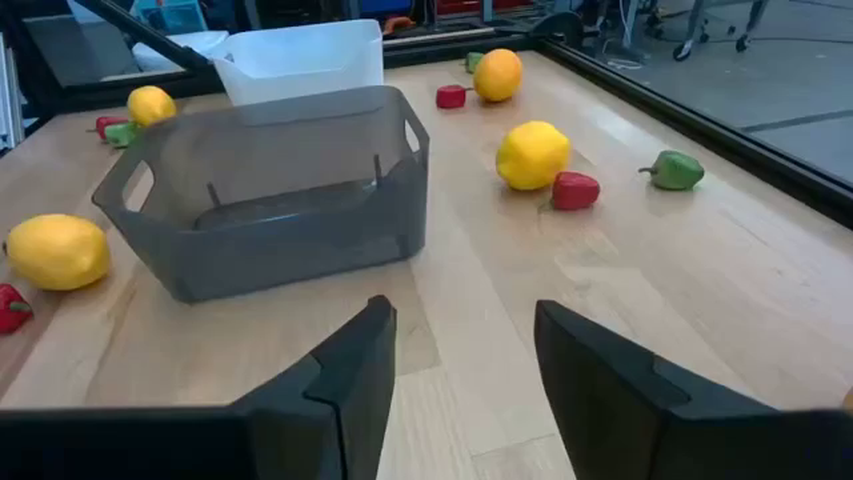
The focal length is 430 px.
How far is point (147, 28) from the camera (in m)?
0.668
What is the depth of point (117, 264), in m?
0.318
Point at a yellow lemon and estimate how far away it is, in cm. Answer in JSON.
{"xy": [57, 251], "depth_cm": 27.3}
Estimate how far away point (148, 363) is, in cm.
24.3
